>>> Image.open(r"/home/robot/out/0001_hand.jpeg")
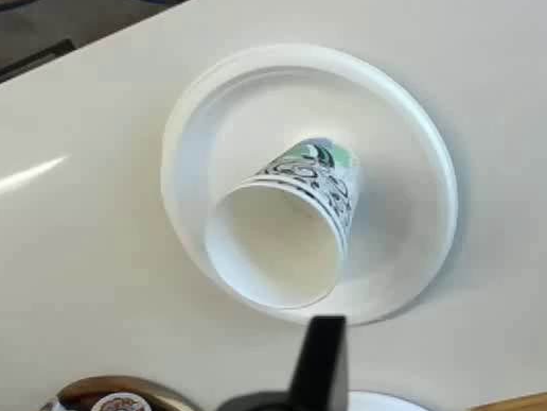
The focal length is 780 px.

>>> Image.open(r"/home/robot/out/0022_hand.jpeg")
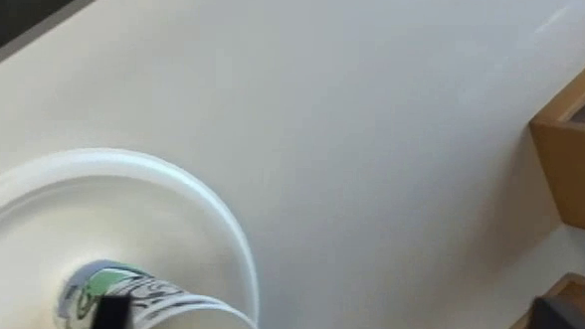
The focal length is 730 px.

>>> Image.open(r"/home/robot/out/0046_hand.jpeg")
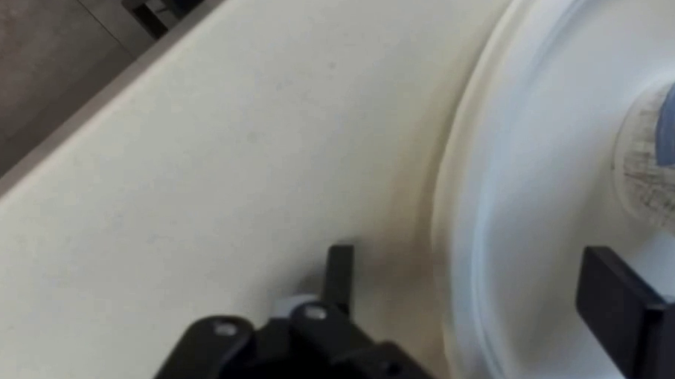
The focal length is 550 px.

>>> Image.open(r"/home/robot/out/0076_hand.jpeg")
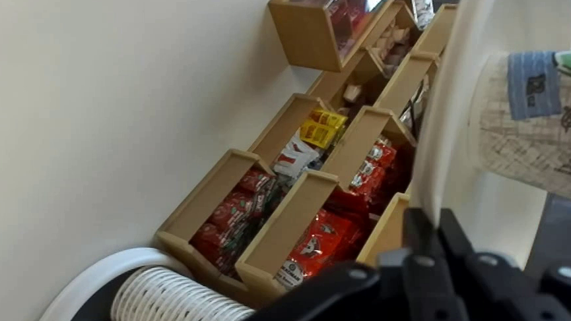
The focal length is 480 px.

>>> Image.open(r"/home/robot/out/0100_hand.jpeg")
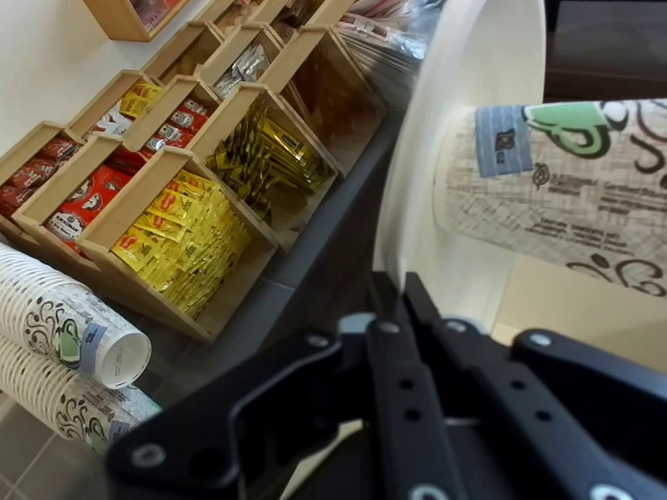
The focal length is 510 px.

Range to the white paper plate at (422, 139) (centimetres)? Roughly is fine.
15 cm
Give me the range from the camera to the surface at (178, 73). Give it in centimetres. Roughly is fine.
89 cm
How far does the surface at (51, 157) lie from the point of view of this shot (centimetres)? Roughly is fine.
70 cm
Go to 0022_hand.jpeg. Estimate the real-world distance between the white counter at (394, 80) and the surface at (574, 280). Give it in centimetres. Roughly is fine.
28 cm
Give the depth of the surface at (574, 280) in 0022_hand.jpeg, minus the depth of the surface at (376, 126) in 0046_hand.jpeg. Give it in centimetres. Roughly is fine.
51 cm
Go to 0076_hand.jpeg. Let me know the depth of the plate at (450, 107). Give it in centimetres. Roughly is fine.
15 cm
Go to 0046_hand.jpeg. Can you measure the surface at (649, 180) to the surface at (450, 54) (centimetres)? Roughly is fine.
9 cm
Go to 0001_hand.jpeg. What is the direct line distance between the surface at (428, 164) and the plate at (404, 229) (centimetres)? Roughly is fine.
6 cm
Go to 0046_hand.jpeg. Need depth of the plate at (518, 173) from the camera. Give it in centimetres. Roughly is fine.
19 cm
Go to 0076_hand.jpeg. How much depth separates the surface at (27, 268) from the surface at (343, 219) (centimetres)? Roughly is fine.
10 cm
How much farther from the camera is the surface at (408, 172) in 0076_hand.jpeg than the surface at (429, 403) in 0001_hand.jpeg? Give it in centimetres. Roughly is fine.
10 cm
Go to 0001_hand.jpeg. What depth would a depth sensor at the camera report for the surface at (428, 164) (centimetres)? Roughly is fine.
54 cm
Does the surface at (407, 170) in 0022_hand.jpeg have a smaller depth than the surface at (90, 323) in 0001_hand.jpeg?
yes
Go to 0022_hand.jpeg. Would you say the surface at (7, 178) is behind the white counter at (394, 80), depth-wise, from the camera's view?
no
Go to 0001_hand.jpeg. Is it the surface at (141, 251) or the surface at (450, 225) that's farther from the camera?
the surface at (141, 251)
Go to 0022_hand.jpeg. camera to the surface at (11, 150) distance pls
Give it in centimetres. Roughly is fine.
38 cm
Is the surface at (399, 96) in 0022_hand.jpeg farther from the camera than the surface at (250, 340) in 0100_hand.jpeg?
no
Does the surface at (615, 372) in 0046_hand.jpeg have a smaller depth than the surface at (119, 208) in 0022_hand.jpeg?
yes
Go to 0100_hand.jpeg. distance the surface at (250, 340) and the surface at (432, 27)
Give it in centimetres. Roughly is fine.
58 cm
